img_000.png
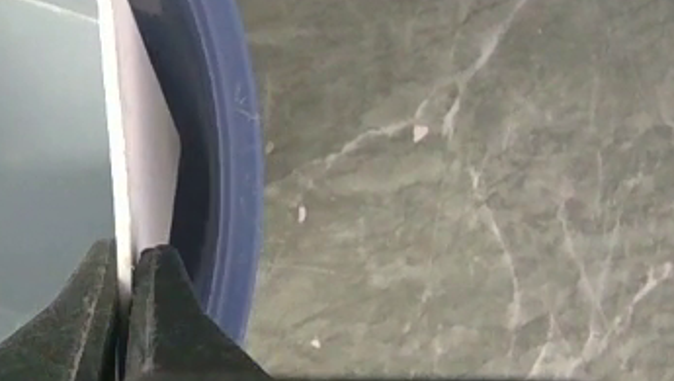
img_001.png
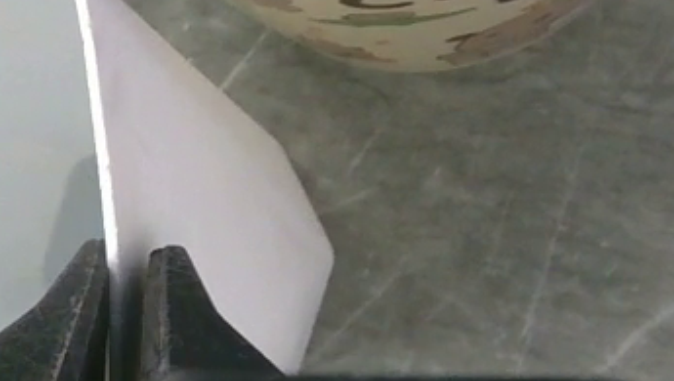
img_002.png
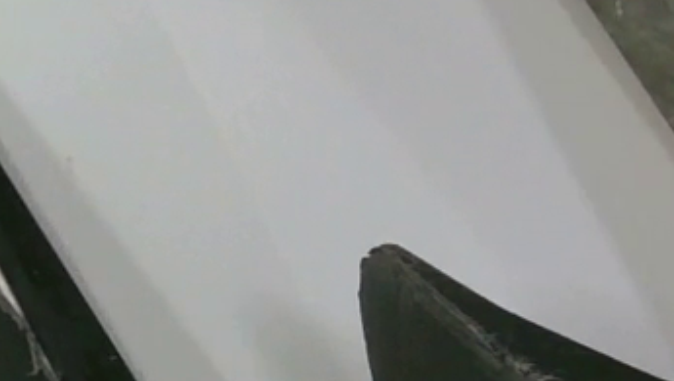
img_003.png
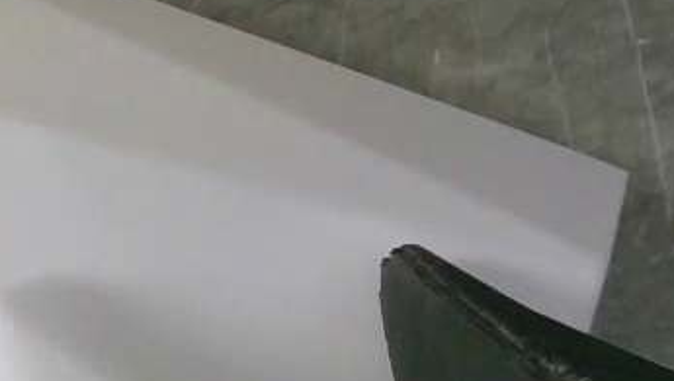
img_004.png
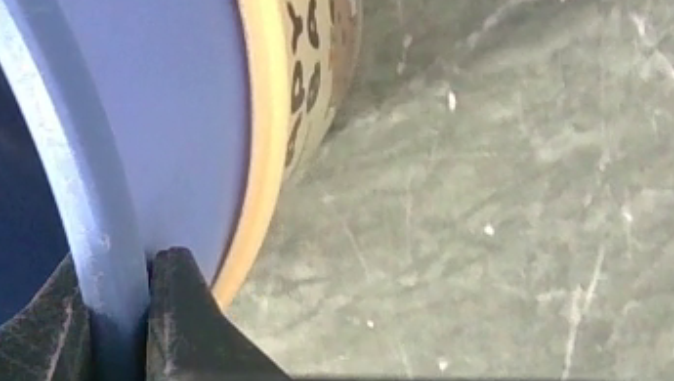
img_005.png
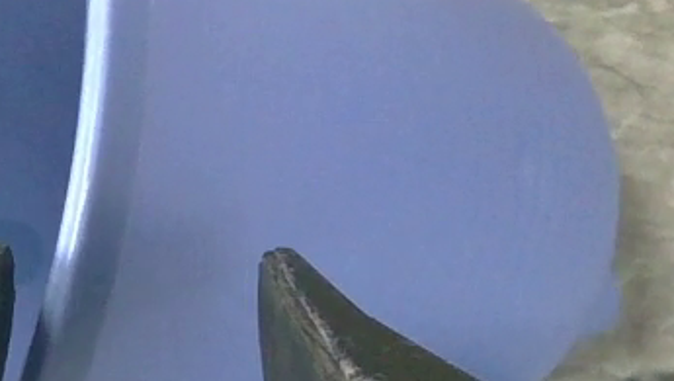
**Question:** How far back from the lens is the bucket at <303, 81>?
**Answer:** ~0.173 m

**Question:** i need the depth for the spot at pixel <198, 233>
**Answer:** ~0.153 m

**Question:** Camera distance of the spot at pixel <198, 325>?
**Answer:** ~0.159 m

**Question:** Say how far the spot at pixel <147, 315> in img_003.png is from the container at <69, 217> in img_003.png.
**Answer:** ~0.027 m

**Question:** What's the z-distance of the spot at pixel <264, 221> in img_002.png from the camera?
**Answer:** ~0.210 m

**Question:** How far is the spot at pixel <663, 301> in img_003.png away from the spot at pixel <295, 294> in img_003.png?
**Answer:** ~0.143 m

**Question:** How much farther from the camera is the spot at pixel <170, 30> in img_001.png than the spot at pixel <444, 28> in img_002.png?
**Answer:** 0.213 m

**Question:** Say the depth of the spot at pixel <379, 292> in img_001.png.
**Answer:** ~0.416 m

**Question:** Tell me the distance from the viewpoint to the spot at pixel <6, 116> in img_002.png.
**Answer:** ~0.239 m

